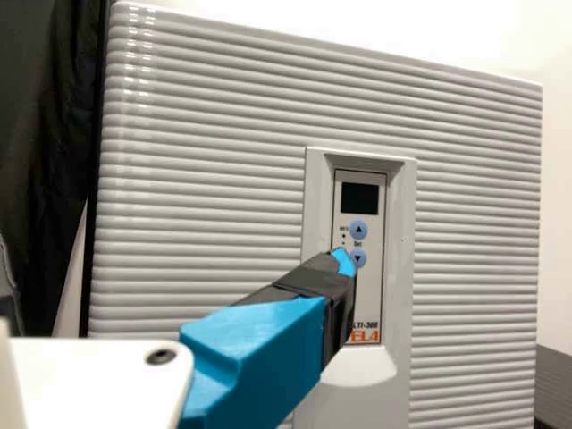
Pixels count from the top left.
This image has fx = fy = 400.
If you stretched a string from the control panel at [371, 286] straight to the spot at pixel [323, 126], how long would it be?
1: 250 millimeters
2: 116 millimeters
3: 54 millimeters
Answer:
2
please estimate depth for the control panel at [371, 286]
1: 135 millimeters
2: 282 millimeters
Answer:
2
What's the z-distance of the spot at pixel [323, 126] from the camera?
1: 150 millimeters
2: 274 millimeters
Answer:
2
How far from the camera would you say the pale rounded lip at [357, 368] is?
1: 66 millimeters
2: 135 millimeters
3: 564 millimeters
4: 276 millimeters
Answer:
4
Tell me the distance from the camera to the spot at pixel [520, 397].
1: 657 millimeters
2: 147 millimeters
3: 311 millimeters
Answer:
3
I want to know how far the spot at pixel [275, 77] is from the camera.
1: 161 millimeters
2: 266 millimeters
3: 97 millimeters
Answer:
2
